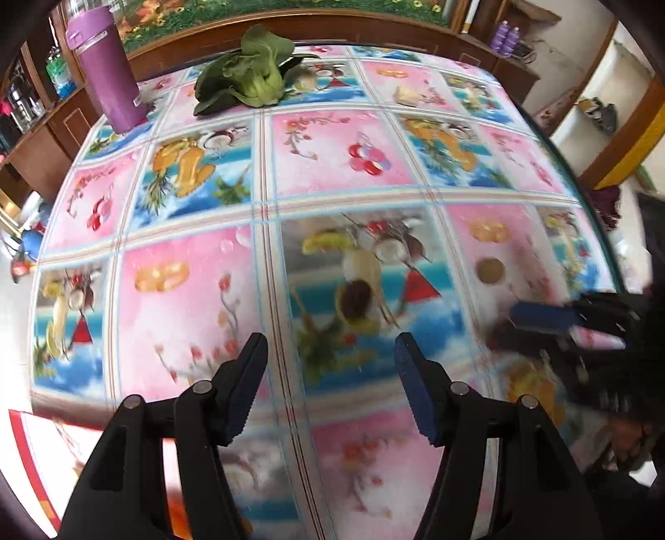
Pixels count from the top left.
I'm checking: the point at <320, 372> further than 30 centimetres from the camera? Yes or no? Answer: no
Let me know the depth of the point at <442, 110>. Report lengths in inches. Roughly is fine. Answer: 11
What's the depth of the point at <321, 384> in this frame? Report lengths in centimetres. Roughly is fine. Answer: 15
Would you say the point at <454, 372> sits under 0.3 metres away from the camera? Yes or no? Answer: yes
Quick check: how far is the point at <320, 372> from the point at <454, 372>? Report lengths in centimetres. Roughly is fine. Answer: 10
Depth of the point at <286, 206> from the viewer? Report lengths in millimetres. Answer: 198
